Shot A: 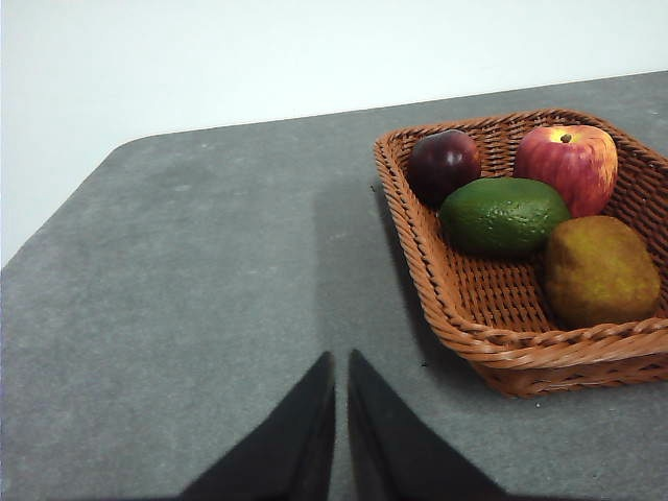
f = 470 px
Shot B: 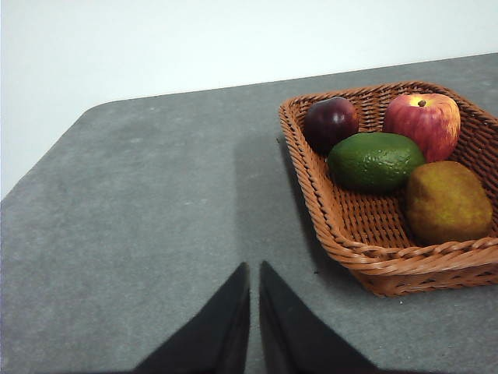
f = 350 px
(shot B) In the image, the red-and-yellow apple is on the right.
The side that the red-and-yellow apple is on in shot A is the right.
